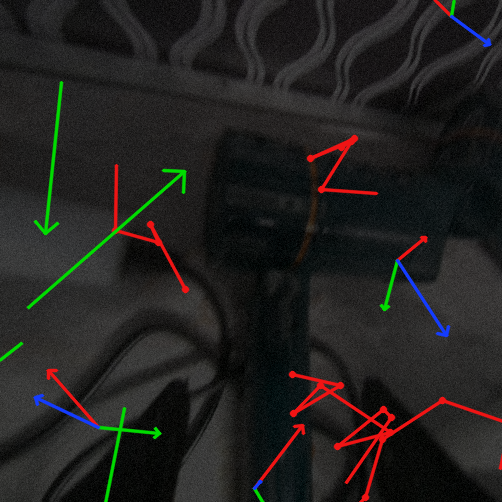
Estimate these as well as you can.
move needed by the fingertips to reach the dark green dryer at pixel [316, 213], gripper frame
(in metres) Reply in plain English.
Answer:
Your fingertips get to the dark green dryer at pixel [316, 213] if you move the hand 0.019 m to the right, 0.035 m up and 0.067 m forward.
